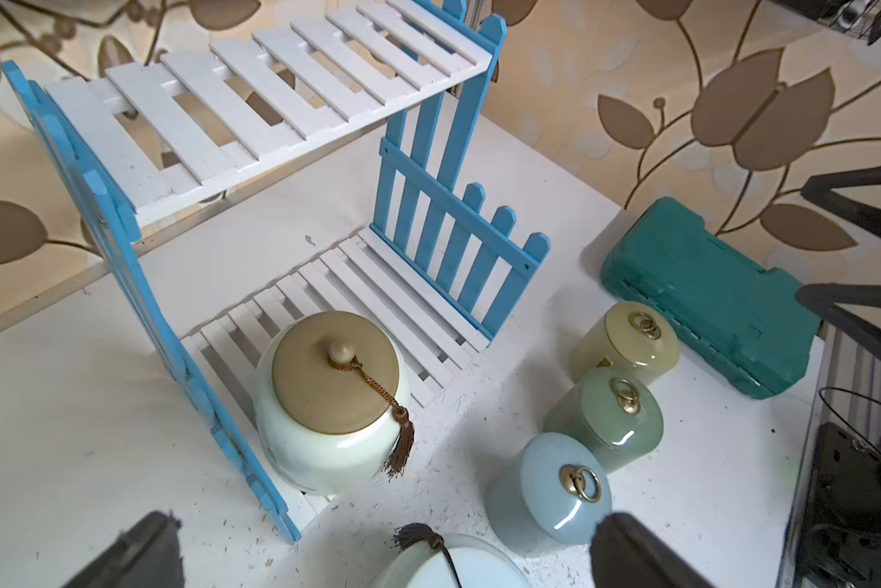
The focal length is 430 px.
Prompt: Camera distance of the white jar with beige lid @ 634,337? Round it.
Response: Close to 0.44 m.

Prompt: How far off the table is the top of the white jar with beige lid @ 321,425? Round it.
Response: Its top is 0.14 m up.

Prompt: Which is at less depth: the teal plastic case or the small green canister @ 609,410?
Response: It looks like the small green canister is nearer.

